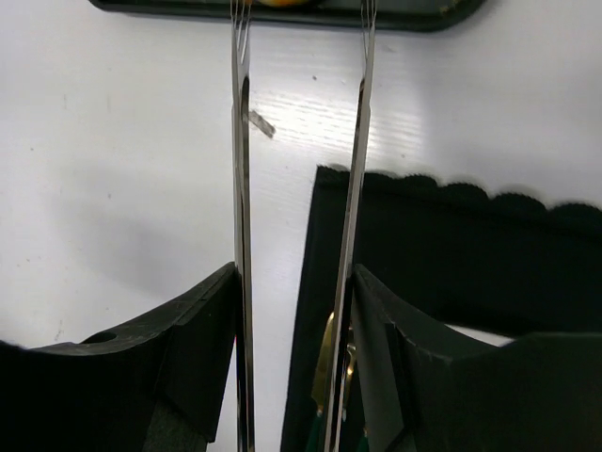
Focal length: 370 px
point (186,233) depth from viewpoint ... 368 mm.
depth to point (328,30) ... 271 mm.
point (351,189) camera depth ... 279 mm.
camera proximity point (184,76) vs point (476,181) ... Point (476,181).
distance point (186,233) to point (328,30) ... 226 mm.
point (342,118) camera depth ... 282 mm.
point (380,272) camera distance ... 286 mm.
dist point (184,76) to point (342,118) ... 153 mm.
